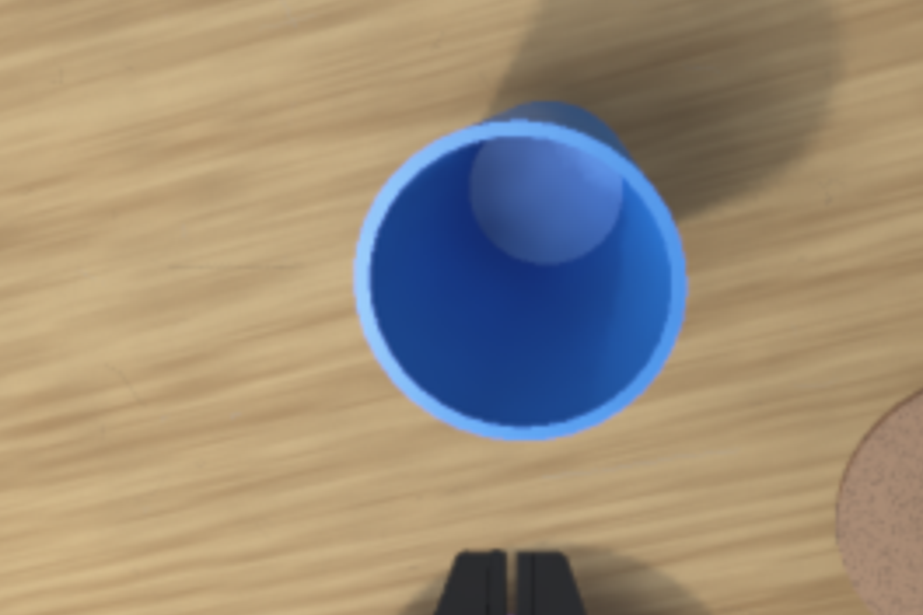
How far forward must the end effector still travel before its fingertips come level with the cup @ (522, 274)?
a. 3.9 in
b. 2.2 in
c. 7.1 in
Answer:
c.
